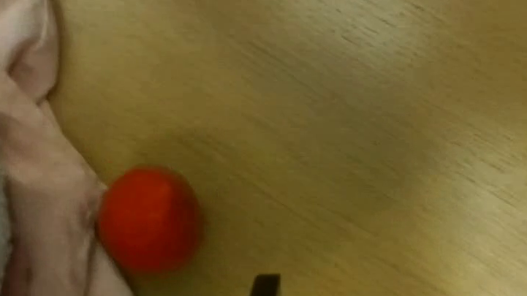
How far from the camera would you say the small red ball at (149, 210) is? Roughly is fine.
23 centimetres
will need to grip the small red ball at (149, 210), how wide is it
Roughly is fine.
4 centimetres
